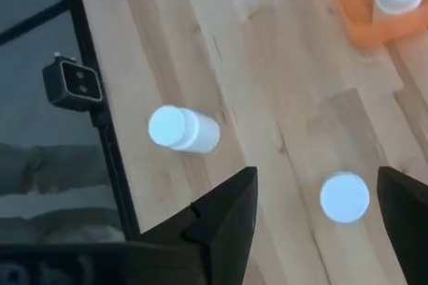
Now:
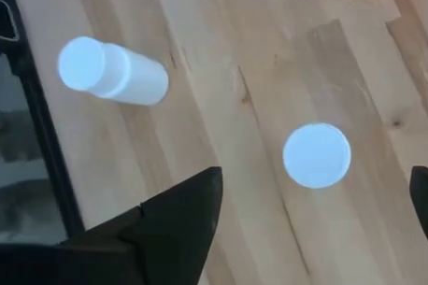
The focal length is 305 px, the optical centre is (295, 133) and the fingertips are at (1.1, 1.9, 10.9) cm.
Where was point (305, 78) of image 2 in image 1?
[330, 133]
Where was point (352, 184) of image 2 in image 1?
[369, 222]
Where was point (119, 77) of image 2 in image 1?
[191, 134]
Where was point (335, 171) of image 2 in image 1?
[360, 210]
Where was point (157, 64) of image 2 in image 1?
[212, 121]
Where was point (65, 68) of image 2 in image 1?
[155, 130]
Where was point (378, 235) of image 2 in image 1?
[391, 263]
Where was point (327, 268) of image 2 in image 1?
out of view
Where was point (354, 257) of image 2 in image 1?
[372, 281]
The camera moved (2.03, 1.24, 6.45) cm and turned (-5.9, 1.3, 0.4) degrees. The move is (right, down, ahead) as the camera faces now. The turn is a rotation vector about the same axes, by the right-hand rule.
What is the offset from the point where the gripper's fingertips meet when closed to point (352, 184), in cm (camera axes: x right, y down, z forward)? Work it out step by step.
Same point in image 1: (369, 222)
Lens distortion: small
Without the rotation = (369, 222) rotated by (5.9, -1.3, -0.4) degrees = (361, 188)
Shift in x = 361 - 352 = 9 px, too small to triangulate
Depth ≈ 23.1 cm
Right of the camera = (x - centre x) × depth / focal length = (352 - 295) × 23.1 / 305 = 4.3 cm
Down from the camera = (y - centre y) × depth / focal length = (184 - 133) × 23.1 / 305 = 3.9 cm
Offset = (right, down, depth) - fingertips = (4.3, 3.9, 23.1) - (1.1, 1.9, 10.9) = (3.2, 2.0, 12.2) cm
Would the fingertips close on that exact spot? no
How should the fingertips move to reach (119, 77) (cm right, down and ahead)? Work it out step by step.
Same point in image 1: (191, 134)
Lens distortion: small
Without the rotation = (191, 134) rotated by (5.9, -1.3, -0.4) degrees = (183, 103)
Shift in x = 183 - 119 = 64 px
Pixels from centre = 183 - 295 = -112 px
Depth = (focal length × move right - pixels from centre × move ahead) / shift = (305 × 2.03 - (-112) × 6.45) / 64 = (619.15 - (-722.4)) / 64 = 1341.55 / 64 = 21.0 cm
Right of the camera ≈ -12.3 cm
Down from the camera ≈ -3.9 cm
Offset = (right, down, depth) - fingertips = (-12.3, -3.9, 21.0) - (1.1, 1.9, 10.9) = (-13.4, -5.8, 10.1) cm
Would the fingertips close on that exact spot? no
